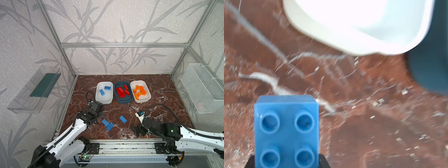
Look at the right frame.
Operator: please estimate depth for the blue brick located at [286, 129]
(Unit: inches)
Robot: Its depth is about 3.1 inches.
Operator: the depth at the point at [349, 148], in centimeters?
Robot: The point at [349, 148] sits about 22.8 centimeters away.
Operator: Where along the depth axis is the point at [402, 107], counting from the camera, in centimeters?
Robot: Roughly 27.4 centimeters from the viewpoint.
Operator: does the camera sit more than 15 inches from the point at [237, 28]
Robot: no
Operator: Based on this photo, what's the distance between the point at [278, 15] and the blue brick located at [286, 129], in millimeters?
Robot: I'd say 159 millimeters.
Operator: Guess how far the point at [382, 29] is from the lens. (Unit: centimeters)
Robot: It's 24.8 centimeters away.
